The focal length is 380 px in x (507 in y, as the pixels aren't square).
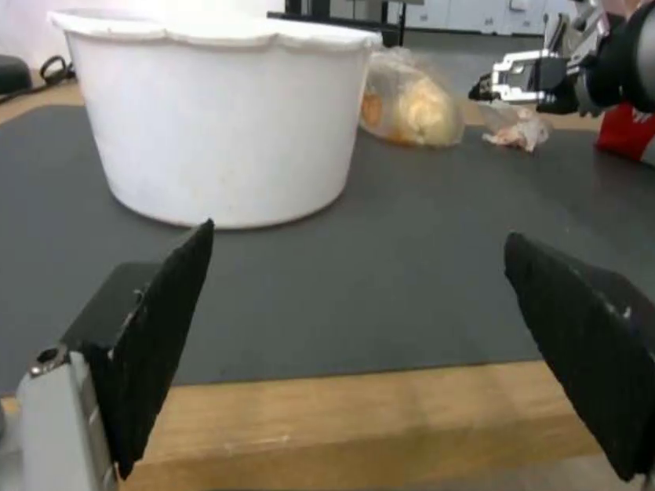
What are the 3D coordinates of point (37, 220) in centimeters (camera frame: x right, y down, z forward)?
(-18.5, -1.2, 24.1)

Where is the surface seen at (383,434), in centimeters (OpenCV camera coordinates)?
(2.1, 5.3, 14.3)

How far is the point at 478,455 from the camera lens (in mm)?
154

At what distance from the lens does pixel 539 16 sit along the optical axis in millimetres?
2956

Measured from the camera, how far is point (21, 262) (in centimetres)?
20.6

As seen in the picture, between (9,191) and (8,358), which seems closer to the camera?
(8,358)

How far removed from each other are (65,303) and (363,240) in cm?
17.1

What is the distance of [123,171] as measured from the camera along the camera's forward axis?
0.790 ft

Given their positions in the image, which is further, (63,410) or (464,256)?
(464,256)

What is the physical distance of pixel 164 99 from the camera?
8.13 inches

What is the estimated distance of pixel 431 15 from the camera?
8.928 feet

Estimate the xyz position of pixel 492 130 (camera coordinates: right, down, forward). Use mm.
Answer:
(217, -113, 499)

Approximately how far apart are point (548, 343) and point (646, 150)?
478 millimetres

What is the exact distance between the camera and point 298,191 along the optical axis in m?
0.256

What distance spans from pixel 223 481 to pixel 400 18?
2449mm

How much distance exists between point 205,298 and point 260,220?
66 mm

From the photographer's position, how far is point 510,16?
9.517 ft

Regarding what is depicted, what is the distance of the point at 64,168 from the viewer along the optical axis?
31.4 centimetres

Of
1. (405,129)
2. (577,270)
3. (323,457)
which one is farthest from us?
(405,129)

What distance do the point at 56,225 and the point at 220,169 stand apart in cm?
11.2

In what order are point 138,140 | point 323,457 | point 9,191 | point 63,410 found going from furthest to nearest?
point 9,191 > point 138,140 > point 323,457 > point 63,410

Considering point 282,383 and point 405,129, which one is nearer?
point 282,383

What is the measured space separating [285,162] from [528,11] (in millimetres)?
3392
